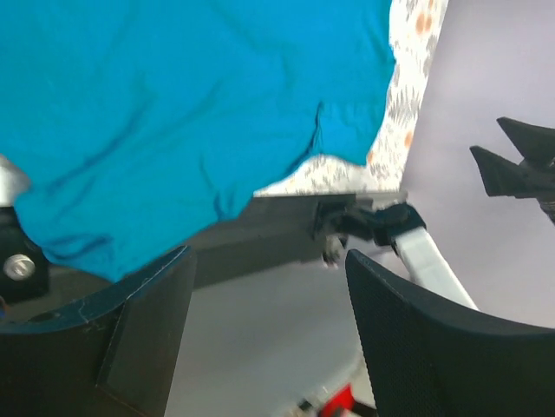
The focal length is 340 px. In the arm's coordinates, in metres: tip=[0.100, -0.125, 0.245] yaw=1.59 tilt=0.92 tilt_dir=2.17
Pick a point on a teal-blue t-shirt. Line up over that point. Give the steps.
Teal-blue t-shirt: pixel (151, 112)
Spot straight below the gripper: (72, 157)
Error right in the image ≈ 0.080 m
Error up in the image ≈ 0.029 m
Image right, in the arm's axes = (cos(yaw), sin(yaw)) = (cos(1.59), sin(1.59)) = (-0.019, 1.000)
Image up, in the arm's axes = (-sin(yaw), cos(yaw)) = (-1.000, -0.019)
Move = error right × image right + error up × image up = 0.080 × (-0.019, 1.000) + 0.029 × (-1.000, -0.019) = (-0.031, 0.079) m
Target = tip + move = (0.100, -0.125) + (-0.031, 0.079) = (0.069, -0.046) m
Length of the move = √((-0.031)² + 0.079²) = 0.085 m
Lined up to begin with (within 0.02 m)? 0.085 ≥ 0.02, so no
